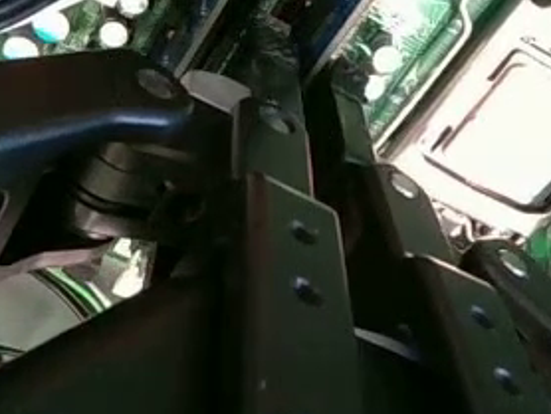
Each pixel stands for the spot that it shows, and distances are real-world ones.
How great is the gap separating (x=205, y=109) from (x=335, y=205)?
0.026 meters

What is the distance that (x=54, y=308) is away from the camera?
230 mm

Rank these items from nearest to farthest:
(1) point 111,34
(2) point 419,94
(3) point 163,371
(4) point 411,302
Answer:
(3) point 163,371, (4) point 411,302, (1) point 111,34, (2) point 419,94

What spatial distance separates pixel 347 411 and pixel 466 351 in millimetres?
21

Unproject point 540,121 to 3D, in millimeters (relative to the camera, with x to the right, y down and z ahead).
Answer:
(61, -20, 184)

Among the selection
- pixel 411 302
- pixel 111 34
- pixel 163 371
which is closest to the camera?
pixel 163 371

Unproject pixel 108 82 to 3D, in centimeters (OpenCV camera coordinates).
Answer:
(-2.3, -1.7, 10.6)

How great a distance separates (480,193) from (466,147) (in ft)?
0.048

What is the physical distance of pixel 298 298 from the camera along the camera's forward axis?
0.085m

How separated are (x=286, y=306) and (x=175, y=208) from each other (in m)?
0.039

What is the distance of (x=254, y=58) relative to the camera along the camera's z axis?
14.4 centimetres

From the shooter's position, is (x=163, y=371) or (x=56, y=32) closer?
(x=163, y=371)

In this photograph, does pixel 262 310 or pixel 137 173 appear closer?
pixel 262 310

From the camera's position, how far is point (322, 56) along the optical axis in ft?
0.495

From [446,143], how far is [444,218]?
0.077 ft

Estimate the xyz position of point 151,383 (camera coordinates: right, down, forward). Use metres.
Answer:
(-0.011, 0.016, 0.074)

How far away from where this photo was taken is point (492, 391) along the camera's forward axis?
0.278ft

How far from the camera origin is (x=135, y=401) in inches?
2.81

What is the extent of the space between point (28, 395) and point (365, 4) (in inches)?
4.07

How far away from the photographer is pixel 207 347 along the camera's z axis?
8.1cm

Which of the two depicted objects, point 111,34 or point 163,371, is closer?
point 163,371

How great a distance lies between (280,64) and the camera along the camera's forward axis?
0.471 feet

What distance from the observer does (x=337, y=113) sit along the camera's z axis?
14.1 cm
